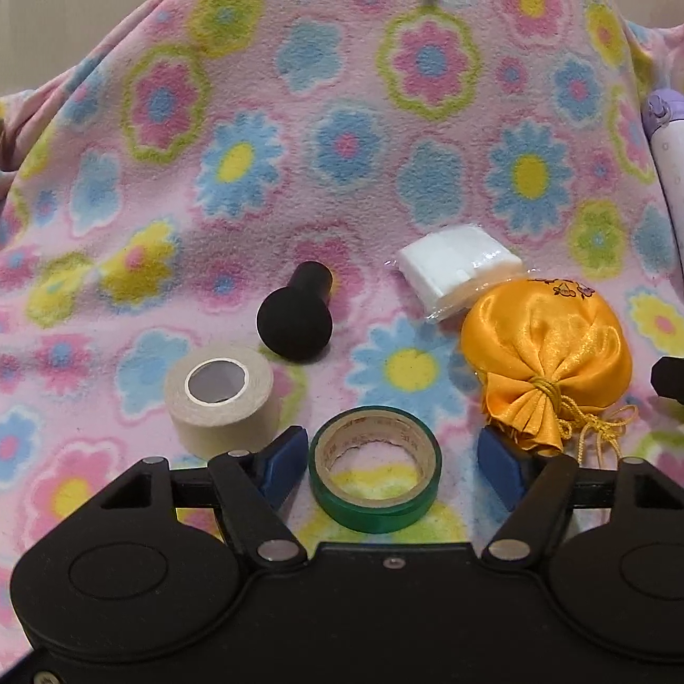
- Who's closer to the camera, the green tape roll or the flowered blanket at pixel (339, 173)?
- The nearer one is the green tape roll.
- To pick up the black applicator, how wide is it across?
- About 3.5 cm across.
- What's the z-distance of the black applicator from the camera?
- I'd estimate 18.0 cm.
